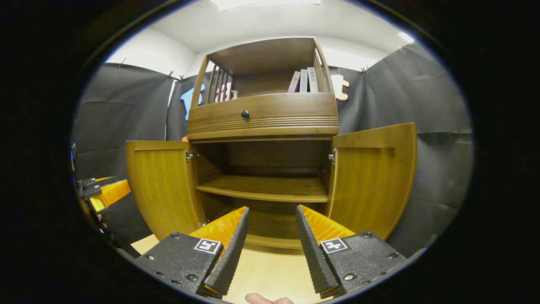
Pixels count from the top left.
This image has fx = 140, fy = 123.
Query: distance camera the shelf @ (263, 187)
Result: From where the picture was taken, the shelf @ (263, 187) is about 582 mm away.
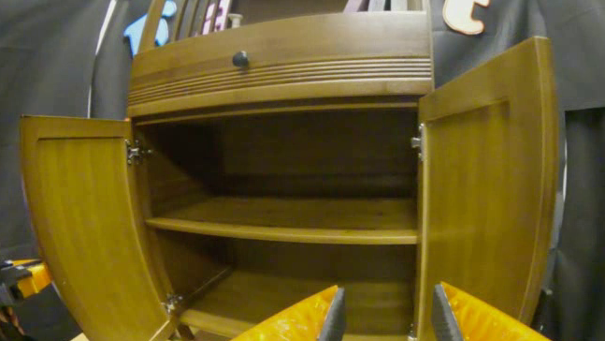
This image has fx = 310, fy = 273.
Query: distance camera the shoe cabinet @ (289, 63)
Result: From where the picture was taken, the shoe cabinet @ (289, 63) is about 436 mm away.
